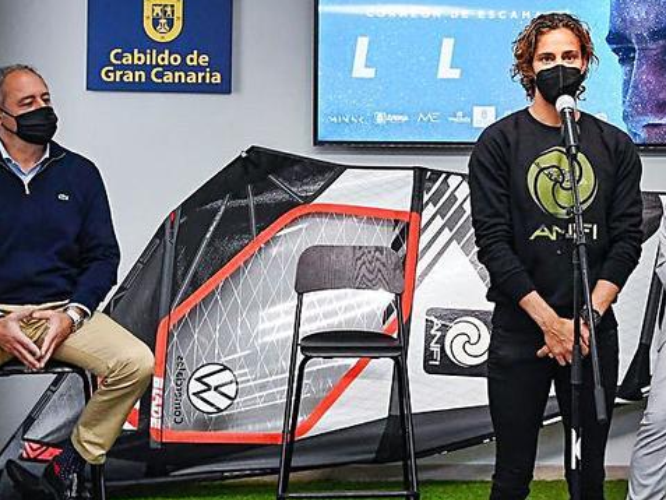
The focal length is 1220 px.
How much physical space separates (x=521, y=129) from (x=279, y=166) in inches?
87.3

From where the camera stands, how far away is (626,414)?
499 cm

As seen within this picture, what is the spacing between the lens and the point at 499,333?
113 inches

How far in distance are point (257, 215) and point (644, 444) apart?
1920mm

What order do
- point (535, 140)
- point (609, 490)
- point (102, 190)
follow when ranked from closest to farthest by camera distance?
point (535, 140) → point (102, 190) → point (609, 490)

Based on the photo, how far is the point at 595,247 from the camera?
287cm

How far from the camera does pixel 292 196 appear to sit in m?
4.97

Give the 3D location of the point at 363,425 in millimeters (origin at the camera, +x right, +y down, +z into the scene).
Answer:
(123, 692, 4814)

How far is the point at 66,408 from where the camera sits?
4.79 metres

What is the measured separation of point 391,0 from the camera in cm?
496

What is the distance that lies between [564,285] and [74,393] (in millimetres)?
2573

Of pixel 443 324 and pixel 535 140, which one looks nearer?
pixel 535 140

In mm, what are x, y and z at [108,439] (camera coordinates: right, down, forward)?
(-671, 568, 3706)

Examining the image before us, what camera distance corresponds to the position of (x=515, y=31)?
495cm

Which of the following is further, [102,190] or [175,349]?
[175,349]

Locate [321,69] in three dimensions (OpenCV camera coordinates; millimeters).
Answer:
(-43, -734, 4972)

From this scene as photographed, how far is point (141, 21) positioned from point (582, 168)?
271 centimetres

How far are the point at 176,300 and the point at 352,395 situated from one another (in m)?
0.79

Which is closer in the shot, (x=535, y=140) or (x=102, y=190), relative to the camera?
(x=535, y=140)

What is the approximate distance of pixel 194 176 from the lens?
201 inches

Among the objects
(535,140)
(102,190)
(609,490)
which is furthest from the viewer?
(609,490)

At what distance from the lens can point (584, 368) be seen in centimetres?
283

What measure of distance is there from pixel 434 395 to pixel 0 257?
6.28 ft
